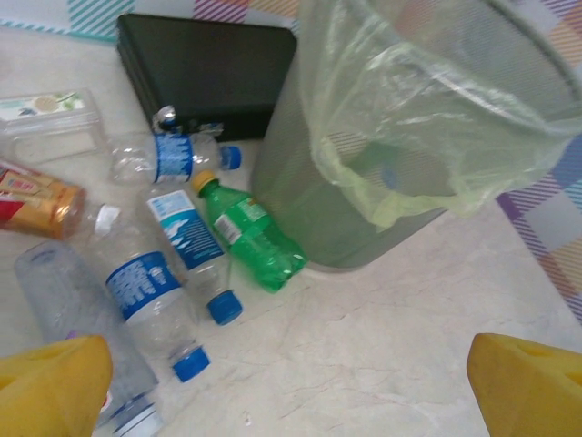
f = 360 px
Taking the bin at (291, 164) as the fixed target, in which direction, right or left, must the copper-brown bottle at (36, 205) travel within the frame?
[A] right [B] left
[A] right
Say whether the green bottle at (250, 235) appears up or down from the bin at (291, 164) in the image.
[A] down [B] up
[A] down
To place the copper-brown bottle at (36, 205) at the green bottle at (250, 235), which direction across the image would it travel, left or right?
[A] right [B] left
[A] right
